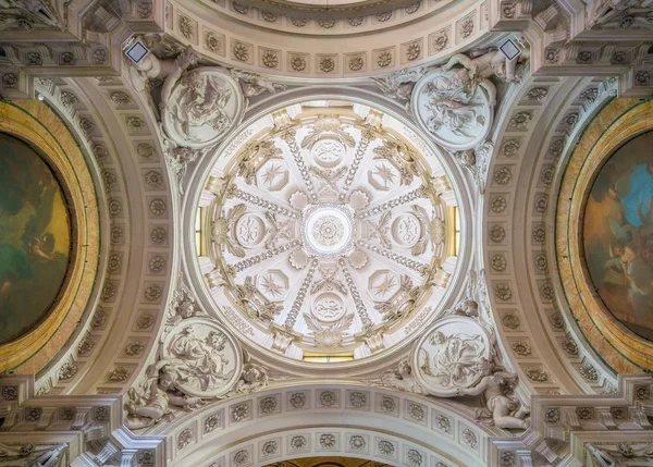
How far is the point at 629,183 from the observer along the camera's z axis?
1477 centimetres

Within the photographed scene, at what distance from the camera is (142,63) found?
15531 mm

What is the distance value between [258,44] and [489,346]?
10.7m

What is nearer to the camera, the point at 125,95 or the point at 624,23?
the point at 624,23

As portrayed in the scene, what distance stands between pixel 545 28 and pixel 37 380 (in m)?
14.4

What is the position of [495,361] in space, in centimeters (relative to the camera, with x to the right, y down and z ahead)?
(476, 361, 1786)

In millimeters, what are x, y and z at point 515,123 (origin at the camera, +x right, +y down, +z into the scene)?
(5106, -2973, 17172)

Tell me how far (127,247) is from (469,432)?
11.0 metres

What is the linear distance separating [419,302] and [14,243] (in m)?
12.3

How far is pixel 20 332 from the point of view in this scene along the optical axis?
48.8 ft

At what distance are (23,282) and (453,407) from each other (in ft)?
38.3

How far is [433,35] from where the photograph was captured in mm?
16969

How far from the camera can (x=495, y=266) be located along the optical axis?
18578mm

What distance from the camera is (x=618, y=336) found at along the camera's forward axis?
611 inches

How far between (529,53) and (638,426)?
353 inches

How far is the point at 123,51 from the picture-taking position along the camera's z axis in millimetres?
14883

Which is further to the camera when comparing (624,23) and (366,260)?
(366,260)

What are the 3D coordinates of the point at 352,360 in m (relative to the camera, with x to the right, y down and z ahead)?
(0.79, 3.92, 19.56)

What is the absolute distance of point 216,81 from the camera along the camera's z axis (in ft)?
56.5

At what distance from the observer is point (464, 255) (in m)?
19.2

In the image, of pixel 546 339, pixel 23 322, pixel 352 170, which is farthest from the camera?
pixel 352 170

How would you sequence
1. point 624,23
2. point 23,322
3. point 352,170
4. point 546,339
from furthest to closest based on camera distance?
point 352,170 → point 546,339 → point 23,322 → point 624,23

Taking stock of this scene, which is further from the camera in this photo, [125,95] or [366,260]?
[366,260]
